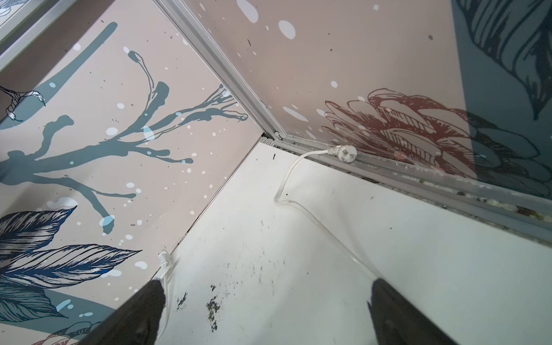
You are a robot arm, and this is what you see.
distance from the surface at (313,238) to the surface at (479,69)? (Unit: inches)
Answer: 8.9 in
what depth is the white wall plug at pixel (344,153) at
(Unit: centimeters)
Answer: 38.3 cm
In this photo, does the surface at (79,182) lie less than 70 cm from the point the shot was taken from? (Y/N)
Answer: Y
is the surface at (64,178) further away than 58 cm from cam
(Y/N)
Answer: N
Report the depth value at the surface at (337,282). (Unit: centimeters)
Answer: 24.4 cm
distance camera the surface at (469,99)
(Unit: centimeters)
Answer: 18.0 cm
